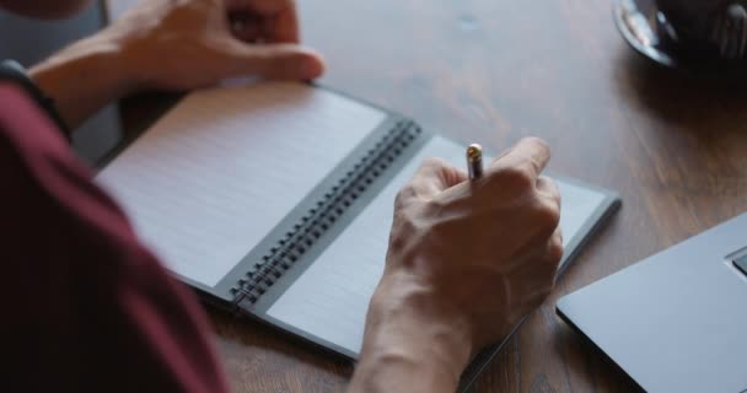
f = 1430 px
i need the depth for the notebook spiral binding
about 85.9 centimetres

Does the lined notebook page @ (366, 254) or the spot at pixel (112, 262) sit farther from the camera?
the lined notebook page @ (366, 254)

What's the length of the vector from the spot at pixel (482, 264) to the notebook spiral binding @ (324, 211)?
about 12.8 centimetres

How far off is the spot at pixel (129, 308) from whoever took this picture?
about 57.9 centimetres

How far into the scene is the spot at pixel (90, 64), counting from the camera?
about 95.6 centimetres

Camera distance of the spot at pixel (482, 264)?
about 77.1 centimetres

